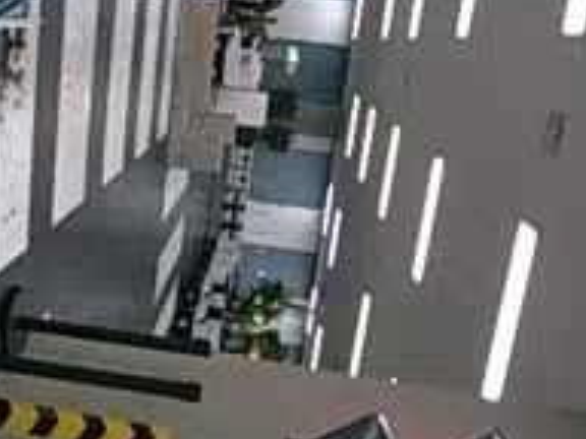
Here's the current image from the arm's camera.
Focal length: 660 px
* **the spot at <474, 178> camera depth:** 5.55 metres
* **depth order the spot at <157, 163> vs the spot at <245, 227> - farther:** the spot at <245, 227>
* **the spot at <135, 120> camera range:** 4.79 metres
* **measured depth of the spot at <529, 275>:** 4.27 metres
